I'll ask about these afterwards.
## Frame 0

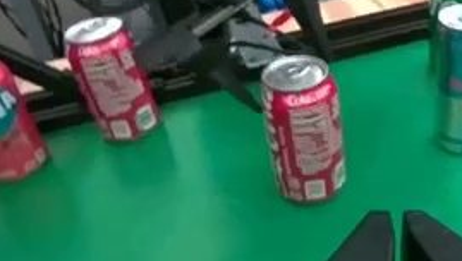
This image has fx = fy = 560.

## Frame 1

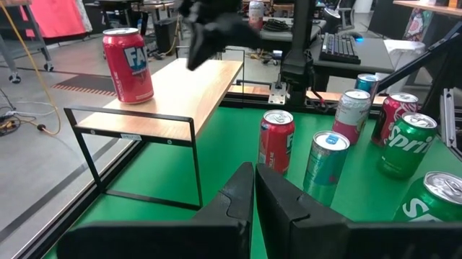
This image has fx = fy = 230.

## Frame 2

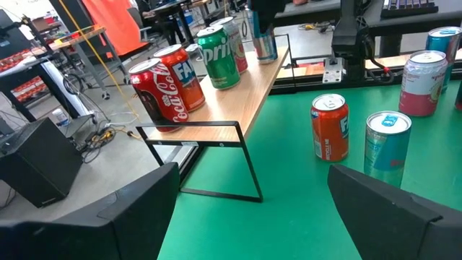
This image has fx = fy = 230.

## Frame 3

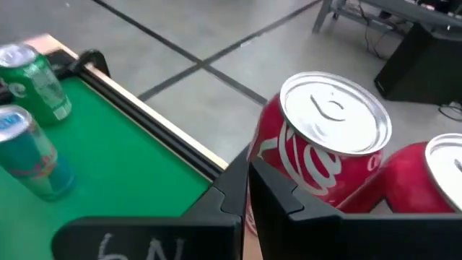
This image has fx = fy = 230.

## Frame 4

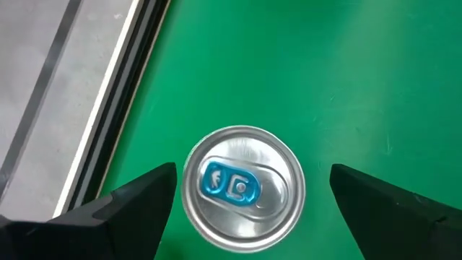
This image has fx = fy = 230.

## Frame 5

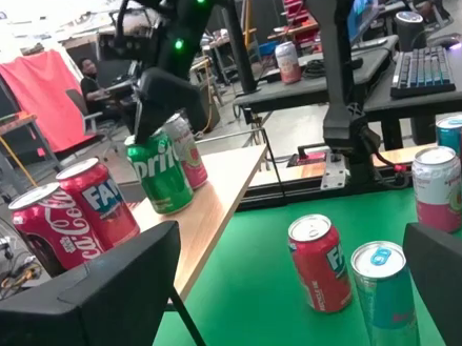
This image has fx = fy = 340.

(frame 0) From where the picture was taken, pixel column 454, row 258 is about 3.0 inches away.
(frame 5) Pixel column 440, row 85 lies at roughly 31.9 inches from the camera.
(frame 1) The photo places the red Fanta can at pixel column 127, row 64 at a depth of 14.9 inches.
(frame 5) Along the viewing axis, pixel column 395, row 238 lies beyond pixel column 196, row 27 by 4.4 inches.
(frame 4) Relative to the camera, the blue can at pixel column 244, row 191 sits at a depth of 3.6 inches.
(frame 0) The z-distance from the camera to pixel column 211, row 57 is 17.1 inches.
